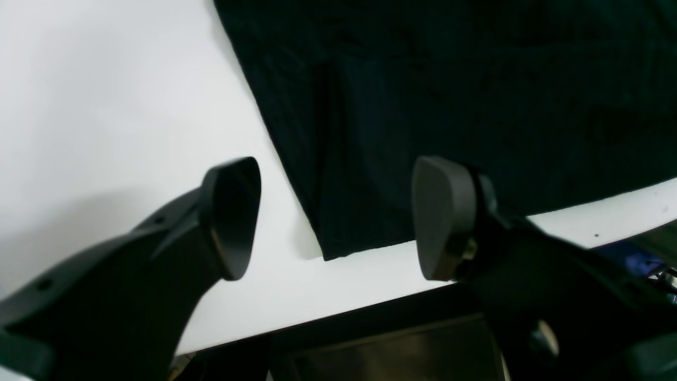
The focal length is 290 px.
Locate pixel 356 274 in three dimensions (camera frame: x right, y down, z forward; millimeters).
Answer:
(9, 62, 219)

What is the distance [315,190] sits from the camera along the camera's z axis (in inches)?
7.92

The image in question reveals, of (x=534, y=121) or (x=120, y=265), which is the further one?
(x=534, y=121)

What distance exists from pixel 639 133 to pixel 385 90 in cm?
17.2

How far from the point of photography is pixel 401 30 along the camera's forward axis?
173mm

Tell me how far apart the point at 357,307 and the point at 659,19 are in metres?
0.272

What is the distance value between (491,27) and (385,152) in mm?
98

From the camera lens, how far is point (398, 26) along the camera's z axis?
17.2 centimetres

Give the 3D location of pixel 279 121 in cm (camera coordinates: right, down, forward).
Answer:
(-4.3, -4.7, 19.0)

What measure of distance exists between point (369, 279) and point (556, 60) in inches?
7.54

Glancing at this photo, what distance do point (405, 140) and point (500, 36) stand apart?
0.083m

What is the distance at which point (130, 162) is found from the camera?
20.4cm

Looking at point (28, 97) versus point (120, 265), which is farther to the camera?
point (28, 97)

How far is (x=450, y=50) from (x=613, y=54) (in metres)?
0.102

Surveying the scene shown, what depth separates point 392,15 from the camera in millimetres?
171

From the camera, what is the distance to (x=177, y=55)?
0.183 metres

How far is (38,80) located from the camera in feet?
0.629

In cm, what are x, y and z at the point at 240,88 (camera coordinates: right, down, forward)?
(-6.8, -6.9, 18.6)

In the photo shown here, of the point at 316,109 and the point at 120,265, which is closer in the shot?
the point at 120,265

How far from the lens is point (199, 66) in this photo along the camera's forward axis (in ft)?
0.605

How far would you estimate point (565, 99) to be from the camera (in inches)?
7.25
